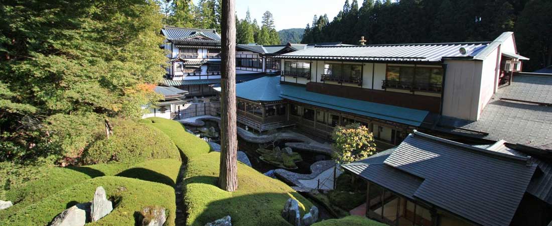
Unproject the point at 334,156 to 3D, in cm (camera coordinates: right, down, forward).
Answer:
(280, 211, 1442)

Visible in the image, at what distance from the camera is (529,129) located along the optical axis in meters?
12.7

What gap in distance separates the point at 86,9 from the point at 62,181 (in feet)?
21.4

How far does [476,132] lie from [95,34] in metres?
16.7

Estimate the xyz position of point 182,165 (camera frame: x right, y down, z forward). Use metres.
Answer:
(-4.26, 2.42, 13.77)

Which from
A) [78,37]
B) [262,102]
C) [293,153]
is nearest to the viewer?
[78,37]

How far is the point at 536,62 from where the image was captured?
102ft

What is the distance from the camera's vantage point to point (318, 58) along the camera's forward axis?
74.2 feet

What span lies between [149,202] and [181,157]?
605 cm

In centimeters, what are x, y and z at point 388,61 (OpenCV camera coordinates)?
(669, -305, 1784)

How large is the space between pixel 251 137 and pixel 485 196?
16867 millimetres

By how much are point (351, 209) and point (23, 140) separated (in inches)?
502

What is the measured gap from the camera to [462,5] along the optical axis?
4069 cm

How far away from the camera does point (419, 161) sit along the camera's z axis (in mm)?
10430

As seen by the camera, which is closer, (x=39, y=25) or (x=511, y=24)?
(x=39, y=25)

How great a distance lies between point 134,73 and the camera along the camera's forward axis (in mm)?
14305

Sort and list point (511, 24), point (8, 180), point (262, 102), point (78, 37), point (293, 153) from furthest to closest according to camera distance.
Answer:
point (511, 24) → point (262, 102) → point (293, 153) → point (78, 37) → point (8, 180)

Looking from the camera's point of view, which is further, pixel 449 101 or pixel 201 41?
pixel 201 41

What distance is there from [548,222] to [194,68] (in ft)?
112

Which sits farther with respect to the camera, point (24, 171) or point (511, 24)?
point (511, 24)

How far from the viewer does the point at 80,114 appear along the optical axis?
1091 cm

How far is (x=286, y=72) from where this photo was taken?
1048 inches

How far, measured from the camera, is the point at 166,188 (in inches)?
368
